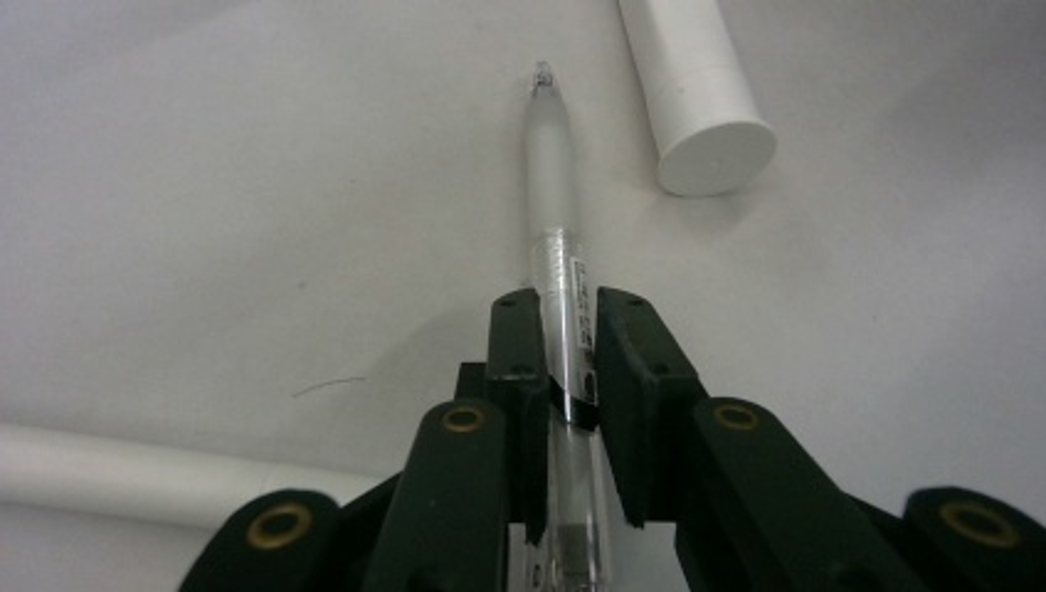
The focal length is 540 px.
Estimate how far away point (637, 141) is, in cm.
14.4
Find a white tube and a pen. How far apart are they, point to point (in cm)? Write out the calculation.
White tube: pixel (67, 472), depth ≈ 9.4 cm
Pen: pixel (576, 553), depth ≈ 8.7 cm
Offset across the image ≈ 9.0 cm
Depth offset = 9.4 − 8.7 = 0.7 cm
Distance = √(offset across the image² + depth offset²) = √(9.0² + 0.7²) = 9.0 cm
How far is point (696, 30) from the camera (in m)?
0.130
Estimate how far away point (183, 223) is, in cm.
12.5
